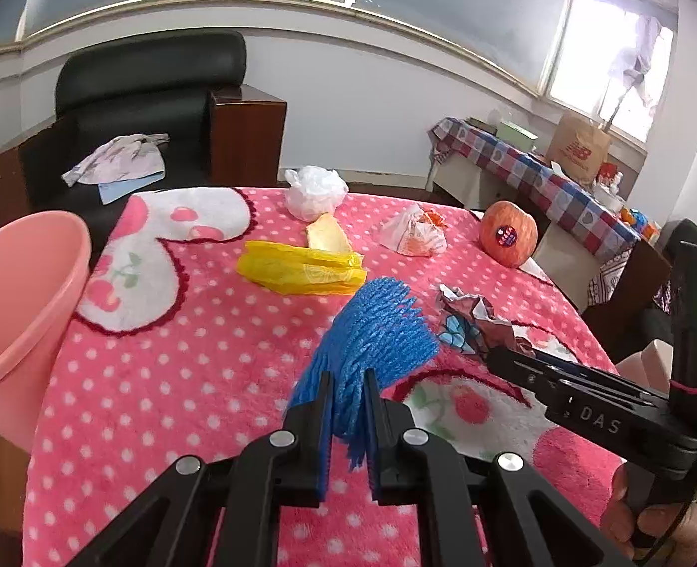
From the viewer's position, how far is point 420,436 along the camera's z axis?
0.244ft

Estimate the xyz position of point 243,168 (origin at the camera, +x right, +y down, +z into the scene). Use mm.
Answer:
(-266, -297, 719)

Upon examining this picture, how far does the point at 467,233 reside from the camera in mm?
388

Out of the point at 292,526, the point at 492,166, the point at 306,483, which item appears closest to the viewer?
the point at 306,483

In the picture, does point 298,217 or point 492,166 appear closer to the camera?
point 298,217

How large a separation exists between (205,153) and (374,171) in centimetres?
118.0

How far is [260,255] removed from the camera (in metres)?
0.22

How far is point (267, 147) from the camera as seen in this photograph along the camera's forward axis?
2.325ft

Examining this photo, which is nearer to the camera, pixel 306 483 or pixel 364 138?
pixel 306 483

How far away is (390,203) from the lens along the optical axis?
1.259 ft

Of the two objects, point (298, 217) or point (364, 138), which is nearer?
point (298, 217)

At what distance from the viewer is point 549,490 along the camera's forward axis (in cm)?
4.8

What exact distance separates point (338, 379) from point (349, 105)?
1.63 meters

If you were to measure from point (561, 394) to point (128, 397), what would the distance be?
0.23m

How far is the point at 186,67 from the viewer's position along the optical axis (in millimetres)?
840

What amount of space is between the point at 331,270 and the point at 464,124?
1.79 meters

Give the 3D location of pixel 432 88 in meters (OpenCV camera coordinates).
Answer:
(0.482, -1.145, 1.489)

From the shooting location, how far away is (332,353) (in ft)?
0.41

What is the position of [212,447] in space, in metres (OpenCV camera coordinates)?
(-0.073, 0.086, 0.135)

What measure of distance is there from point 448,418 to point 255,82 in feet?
4.93

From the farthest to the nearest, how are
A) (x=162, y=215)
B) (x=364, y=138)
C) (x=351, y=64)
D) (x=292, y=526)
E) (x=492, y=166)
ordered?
(x=364, y=138)
(x=492, y=166)
(x=351, y=64)
(x=162, y=215)
(x=292, y=526)

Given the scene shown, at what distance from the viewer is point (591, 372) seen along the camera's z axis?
0.16 meters

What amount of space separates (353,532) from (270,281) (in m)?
0.18
